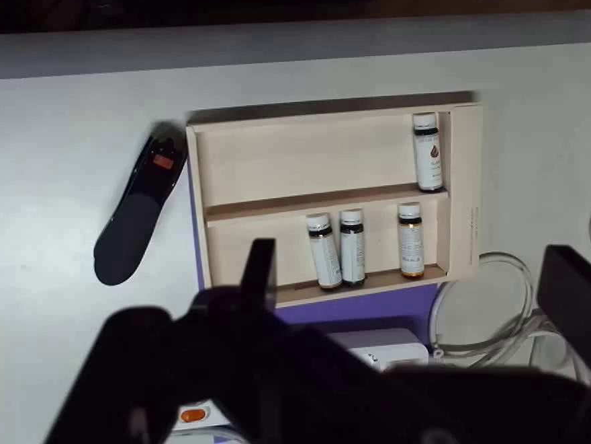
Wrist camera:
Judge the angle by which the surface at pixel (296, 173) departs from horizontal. 1 degree
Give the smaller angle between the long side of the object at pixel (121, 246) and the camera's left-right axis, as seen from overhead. 62 degrees
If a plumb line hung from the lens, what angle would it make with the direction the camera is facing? 20 degrees
